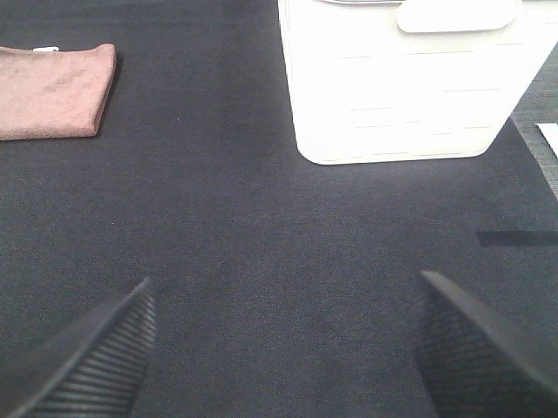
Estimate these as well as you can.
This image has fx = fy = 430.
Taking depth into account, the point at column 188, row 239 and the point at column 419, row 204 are 234 mm apart.
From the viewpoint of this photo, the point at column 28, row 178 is 466 mm away.
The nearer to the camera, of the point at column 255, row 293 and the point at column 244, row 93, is the point at column 255, row 293.
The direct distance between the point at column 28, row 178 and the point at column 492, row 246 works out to 473 mm.
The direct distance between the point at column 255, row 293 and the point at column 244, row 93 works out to 281 mm.
